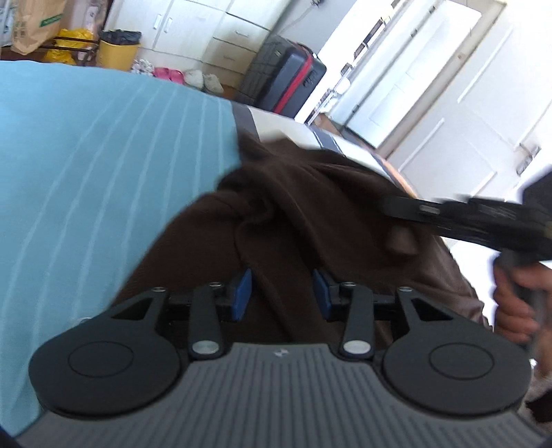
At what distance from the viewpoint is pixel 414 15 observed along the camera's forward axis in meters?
1.653

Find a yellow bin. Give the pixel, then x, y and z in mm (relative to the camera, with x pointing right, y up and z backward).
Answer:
(117, 51), at (-740, 746, -805)

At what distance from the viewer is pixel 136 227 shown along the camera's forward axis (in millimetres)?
153

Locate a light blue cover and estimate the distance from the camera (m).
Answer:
[86,155], 0.164 m

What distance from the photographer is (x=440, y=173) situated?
1374 millimetres

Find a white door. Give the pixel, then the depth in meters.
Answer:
[448,103], 1.332 meters

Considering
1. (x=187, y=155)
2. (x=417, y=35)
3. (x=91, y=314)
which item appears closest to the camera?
(x=91, y=314)

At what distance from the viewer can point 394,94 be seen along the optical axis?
211.9 centimetres

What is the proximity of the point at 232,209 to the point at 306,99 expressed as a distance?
94.3cm

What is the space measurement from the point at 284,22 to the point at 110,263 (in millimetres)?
1743

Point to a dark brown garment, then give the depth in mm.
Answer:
(310, 192), 205 mm

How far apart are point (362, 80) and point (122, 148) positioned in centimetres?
252.4

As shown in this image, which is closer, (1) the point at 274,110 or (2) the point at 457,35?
(1) the point at 274,110

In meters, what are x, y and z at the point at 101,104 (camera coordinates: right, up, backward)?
(-0.196, 0.123, -0.212)

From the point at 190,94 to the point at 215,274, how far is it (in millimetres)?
284

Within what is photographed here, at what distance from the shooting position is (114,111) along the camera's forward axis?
8.47 inches

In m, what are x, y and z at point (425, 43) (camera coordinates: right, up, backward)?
(1.397, 1.676, -1.779)

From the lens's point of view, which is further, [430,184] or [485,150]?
[430,184]

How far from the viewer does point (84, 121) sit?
0.184 meters

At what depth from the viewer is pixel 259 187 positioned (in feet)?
0.615

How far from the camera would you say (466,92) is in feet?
3.967
